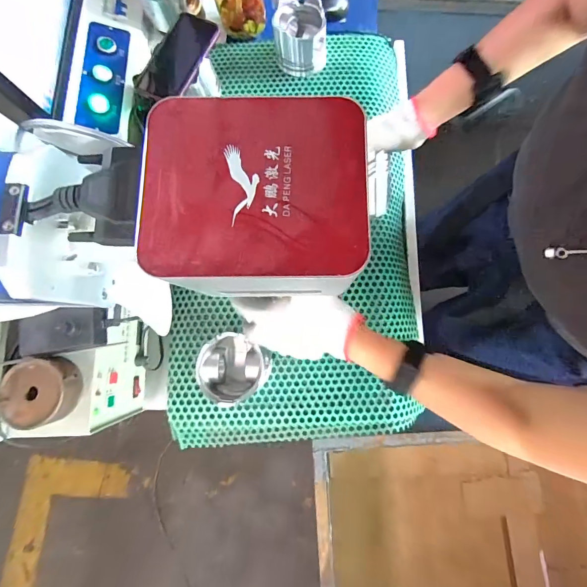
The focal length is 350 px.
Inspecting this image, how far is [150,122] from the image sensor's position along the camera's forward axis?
0.604 ft

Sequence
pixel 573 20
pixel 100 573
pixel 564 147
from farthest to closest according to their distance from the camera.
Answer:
pixel 100 573, pixel 573 20, pixel 564 147

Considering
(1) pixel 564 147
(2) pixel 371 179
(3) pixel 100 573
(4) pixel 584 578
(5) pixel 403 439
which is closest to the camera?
(1) pixel 564 147

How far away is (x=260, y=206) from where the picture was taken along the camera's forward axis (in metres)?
0.18

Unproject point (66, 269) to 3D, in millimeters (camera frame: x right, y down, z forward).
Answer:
(-152, -18, 247)

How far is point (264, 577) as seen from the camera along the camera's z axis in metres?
1.32

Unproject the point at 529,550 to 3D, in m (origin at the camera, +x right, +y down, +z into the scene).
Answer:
(0.716, 0.762, 1.107)

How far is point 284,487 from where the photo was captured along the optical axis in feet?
4.35

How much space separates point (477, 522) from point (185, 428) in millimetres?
920

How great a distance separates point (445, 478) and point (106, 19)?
137.1 centimetres

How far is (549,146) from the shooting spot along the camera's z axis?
257mm

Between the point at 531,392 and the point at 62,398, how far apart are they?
48.3cm

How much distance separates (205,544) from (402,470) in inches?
29.44

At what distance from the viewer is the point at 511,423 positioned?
0.31 m

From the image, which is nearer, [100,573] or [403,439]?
[403,439]

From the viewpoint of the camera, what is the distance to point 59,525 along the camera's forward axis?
144.2 cm

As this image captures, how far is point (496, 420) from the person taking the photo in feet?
1.05

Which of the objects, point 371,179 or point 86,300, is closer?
point 86,300

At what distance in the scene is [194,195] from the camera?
0.600 feet

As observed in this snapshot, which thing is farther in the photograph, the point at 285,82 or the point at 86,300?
the point at 285,82

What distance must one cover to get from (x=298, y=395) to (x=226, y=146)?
17.47 inches

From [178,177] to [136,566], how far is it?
5.658 ft

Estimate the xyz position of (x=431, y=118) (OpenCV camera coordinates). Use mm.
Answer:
(178, -228, 420)
